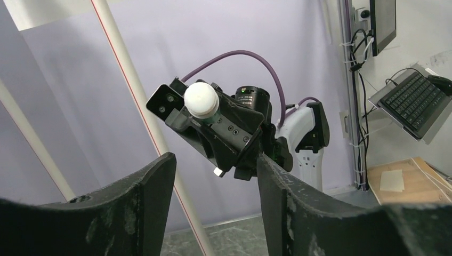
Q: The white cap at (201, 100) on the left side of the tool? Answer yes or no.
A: Yes
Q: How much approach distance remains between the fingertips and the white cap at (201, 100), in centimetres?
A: For the fingertips to be even with the white cap at (201, 100), the arm must advance 7.9 cm.
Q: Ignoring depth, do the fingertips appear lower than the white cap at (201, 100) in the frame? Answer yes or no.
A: Yes.
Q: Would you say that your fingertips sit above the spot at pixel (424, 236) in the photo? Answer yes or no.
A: Yes.
